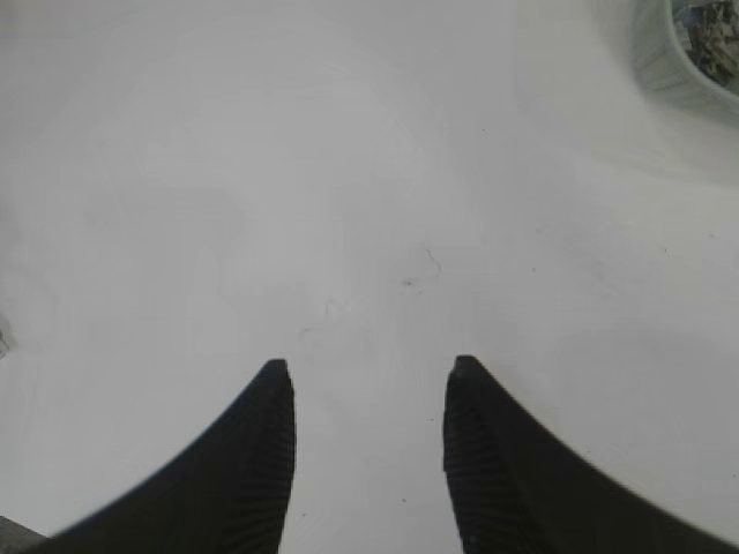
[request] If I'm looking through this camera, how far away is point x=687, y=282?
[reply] Maybe 27.3 cm.
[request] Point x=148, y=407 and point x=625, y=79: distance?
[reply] Straight line: 31.5 cm.
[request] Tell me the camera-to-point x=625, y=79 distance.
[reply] Its depth is about 26.8 cm.
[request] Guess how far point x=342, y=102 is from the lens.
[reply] Approximately 29.5 cm.
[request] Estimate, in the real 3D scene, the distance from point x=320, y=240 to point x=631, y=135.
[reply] Close to 16.2 cm.
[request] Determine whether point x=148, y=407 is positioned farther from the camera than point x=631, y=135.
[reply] yes
